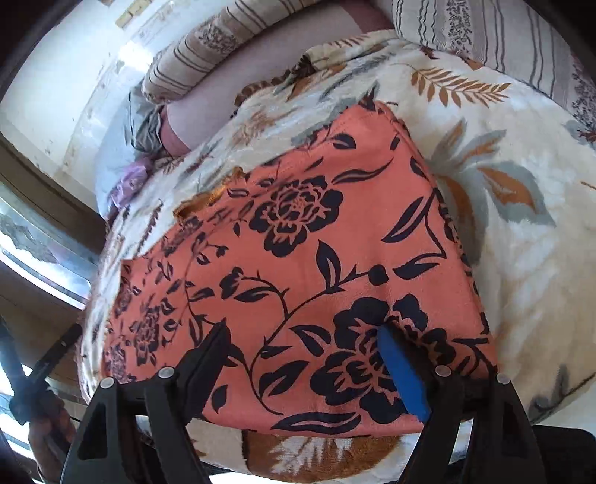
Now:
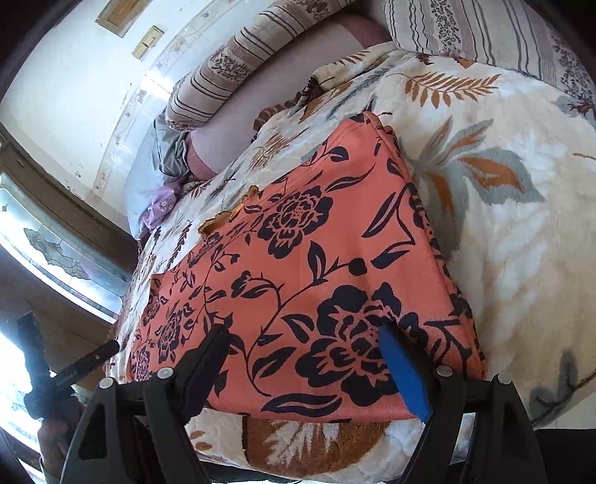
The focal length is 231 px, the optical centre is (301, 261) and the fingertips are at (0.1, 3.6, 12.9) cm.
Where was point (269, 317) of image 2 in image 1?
[274, 326]
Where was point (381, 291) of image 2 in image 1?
[404, 302]
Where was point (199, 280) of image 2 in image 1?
[177, 272]
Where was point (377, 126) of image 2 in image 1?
[392, 118]
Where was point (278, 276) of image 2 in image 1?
[280, 277]
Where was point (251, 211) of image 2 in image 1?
[236, 195]
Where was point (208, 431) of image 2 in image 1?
[202, 440]
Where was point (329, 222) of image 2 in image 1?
[340, 220]
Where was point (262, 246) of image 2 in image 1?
[255, 239]
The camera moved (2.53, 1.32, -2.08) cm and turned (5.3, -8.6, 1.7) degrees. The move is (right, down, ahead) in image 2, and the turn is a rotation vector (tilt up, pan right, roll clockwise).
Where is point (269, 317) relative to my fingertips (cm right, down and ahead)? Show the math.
Match in image 1: (274, 326)
Lens distortion: small
With the camera's turn undone = (274, 326) rotated by (-5.3, 8.6, -1.7) degrees = (311, 350)
Disparity in x = 311 - 269 = 42 px
Pixels from centre = 311 - 301 = 10 px
Depth = (focal length · move right - pixels from centre · move ahead) / disparity = (231 · 2.53 - 10 · (-2.08)) / 42 = (584.43 - (-20.8)) / 42 = 605.23 / 42 = 14.4 cm
Right of the camera ≈ -2.1 cm
Down from the camera ≈ 3.6 cm
From the fingertips = (right, down, depth) - fingertips = (-2.1, 3.6, 14.4) - (0.1, 3.6, 12.9) = (-2.2, 0.0, 1.5) cm
If I closed now, would that point be between the fingertips? maybe
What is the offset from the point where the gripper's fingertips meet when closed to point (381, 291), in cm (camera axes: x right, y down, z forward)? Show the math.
Match in image 1: (404, 302)
Lens distortion: too large to triangulate
Depth by eye ≈ 10.6 cm
Right of the camera ≈ 3.9 cm
Down from the camera ≈ 1.5 cm
From the fingertips = (right, down, depth) - fingertips = (3.9, 1.5, 10.6) - (0.1, 3.6, 12.9) = (3.8, -2.1, -2.3) cm
If I closed now, would that point be between the fingertips? no
